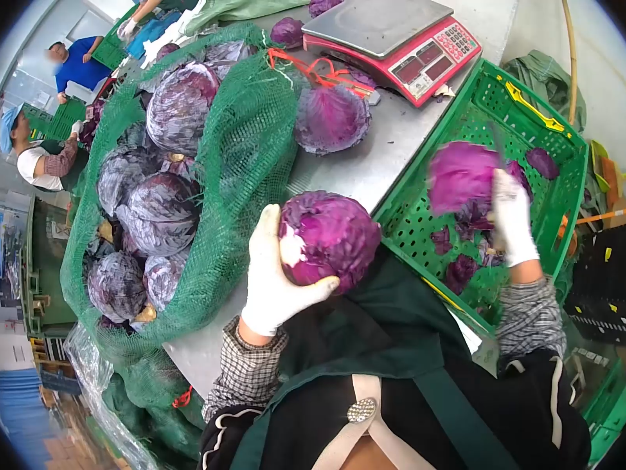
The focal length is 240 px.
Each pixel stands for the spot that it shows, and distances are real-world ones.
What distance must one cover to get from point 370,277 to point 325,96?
357 mm

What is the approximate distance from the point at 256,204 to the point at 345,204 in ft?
0.45

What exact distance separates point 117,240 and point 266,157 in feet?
1.21

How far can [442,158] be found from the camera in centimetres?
29.9

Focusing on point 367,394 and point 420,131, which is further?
point 420,131

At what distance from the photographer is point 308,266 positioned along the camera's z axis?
0.28 m

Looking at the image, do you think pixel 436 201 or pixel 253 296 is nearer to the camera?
pixel 253 296

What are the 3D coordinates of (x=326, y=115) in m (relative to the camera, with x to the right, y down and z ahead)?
(0.026, -0.228, 0.419)

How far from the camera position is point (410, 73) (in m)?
0.34

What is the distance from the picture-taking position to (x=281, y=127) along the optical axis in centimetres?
30.7

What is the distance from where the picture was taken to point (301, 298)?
0.888ft

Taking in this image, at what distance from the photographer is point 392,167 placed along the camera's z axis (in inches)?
15.36

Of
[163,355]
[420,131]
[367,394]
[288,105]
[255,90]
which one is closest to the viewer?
[367,394]

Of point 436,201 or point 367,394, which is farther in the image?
point 436,201

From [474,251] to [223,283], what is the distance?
23.36 inches

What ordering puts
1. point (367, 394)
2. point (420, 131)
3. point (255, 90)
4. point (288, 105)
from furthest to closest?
1. point (420, 131)
2. point (288, 105)
3. point (255, 90)
4. point (367, 394)

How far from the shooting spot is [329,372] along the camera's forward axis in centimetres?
20.7

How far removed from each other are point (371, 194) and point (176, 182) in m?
0.31

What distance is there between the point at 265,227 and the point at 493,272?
23.62 inches

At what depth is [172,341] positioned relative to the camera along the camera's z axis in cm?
47.5

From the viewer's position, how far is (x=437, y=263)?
558mm

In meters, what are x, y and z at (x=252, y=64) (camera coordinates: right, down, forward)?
(-0.083, -0.232, 0.258)

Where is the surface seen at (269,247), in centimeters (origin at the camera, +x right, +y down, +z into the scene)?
(-5.2, 1.5, 28.5)
